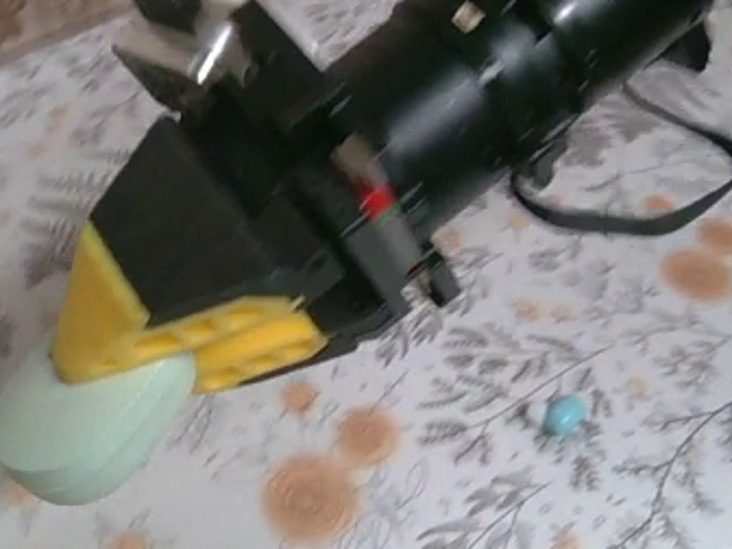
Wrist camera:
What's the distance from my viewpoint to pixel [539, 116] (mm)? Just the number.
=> 225
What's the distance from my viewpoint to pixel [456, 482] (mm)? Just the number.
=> 395
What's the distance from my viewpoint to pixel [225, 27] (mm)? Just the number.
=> 252
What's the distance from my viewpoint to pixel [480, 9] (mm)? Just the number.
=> 219
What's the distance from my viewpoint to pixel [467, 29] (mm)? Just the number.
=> 217
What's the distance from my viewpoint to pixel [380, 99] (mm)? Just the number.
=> 214
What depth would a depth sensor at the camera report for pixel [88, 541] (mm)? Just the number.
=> 361
